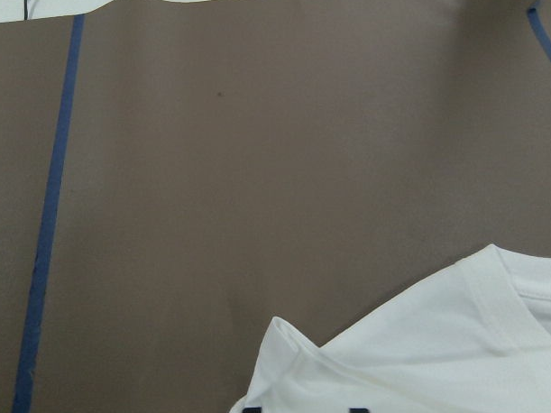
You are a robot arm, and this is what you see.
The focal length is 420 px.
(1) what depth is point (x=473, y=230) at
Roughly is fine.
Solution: The camera is 27 cm from point (x=473, y=230).
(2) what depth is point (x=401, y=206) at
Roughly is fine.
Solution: The camera is 28 cm from point (x=401, y=206).
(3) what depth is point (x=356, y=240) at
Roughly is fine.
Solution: The camera is 27 cm from point (x=356, y=240).
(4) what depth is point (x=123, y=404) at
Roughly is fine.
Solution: The camera is 23 cm from point (x=123, y=404).
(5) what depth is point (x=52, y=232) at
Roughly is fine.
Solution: The camera is 28 cm from point (x=52, y=232).
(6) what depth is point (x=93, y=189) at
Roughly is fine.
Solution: The camera is 29 cm from point (x=93, y=189).
